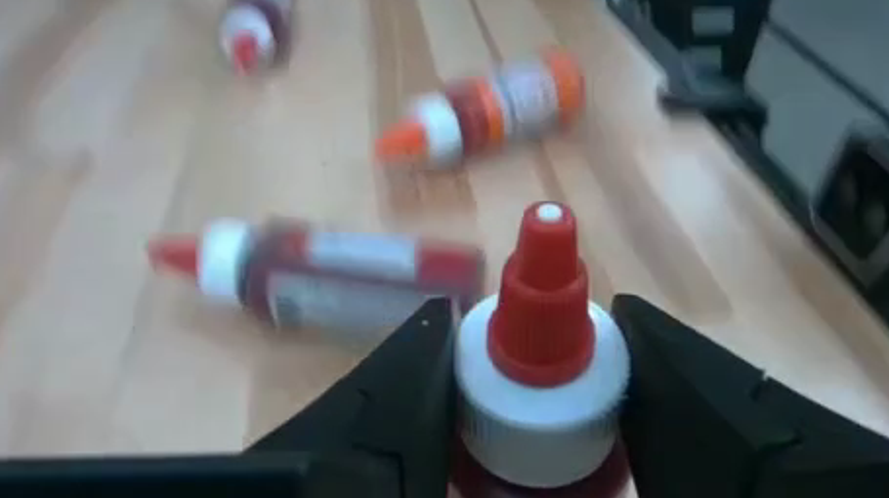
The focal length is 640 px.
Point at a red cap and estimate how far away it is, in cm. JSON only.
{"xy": [540, 297], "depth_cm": 8.4}
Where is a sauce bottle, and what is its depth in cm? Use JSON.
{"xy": [540, 446], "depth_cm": 9.0}
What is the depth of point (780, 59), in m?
2.61
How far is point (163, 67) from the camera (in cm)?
38.3
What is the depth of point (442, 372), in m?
0.08
